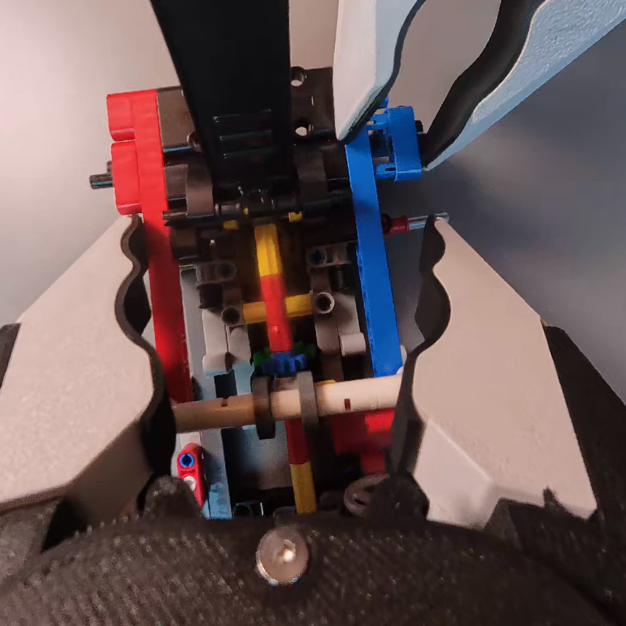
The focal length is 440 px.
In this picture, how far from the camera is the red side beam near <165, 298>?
I'd say 0.131 m.
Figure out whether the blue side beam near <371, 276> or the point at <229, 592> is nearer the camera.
The nearer one is the point at <229, 592>.
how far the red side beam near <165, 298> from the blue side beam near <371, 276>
About 0.063 m apart.
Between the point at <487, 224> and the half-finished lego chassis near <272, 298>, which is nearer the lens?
The half-finished lego chassis near <272, 298>, I think.
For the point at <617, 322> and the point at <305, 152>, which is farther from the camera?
The point at <617, 322>, it's more distant.
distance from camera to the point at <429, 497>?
Roughly 0.077 m.
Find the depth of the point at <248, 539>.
0.055 m or so.
